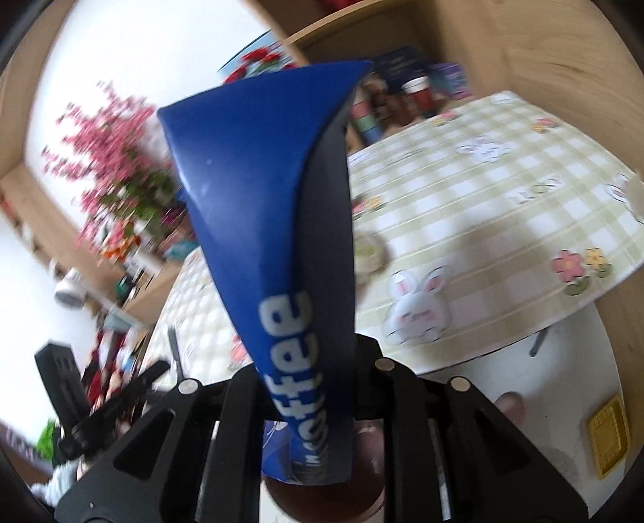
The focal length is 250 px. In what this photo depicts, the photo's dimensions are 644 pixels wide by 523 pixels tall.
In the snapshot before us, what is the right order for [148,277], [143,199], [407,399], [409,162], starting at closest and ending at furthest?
[407,399], [409,162], [143,199], [148,277]

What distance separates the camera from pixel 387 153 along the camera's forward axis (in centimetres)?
47.9

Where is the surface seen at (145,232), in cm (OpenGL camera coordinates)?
(-103.3, 14.8, -117.7)

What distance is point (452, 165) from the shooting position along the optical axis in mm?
339

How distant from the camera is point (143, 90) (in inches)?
28.84

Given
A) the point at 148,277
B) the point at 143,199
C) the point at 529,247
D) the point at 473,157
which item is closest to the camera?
the point at 529,247

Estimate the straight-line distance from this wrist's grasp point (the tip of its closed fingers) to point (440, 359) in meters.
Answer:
0.131

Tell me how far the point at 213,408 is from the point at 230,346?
33.8 cm

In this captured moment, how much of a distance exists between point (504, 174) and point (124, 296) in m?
2.301

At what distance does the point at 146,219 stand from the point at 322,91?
142.8 centimetres

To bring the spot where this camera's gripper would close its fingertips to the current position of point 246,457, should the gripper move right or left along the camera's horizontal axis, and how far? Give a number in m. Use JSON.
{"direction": "left", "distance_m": 0.019}

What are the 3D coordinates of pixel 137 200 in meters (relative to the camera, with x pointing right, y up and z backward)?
(-0.901, 0.278, -0.936)

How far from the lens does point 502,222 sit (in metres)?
0.229

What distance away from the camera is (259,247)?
0.041 meters

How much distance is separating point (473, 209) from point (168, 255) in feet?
3.699

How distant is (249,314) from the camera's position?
1.78 inches

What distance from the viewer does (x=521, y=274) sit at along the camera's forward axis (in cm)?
18.2

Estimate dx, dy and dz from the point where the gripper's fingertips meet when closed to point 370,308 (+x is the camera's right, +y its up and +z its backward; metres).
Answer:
(0.052, -0.020, -0.142)

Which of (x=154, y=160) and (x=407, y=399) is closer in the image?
(x=407, y=399)

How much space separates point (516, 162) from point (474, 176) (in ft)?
0.253

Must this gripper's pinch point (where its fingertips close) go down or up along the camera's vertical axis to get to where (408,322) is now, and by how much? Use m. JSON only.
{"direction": "down", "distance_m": 0.028}

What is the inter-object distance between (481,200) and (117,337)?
2.169 meters

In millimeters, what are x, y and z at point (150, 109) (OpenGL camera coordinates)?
(-679, 586, -669)

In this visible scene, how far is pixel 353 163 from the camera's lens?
0.536 m

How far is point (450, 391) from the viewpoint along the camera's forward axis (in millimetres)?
65

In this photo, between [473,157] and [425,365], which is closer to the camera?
[425,365]

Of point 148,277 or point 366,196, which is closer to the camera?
point 366,196
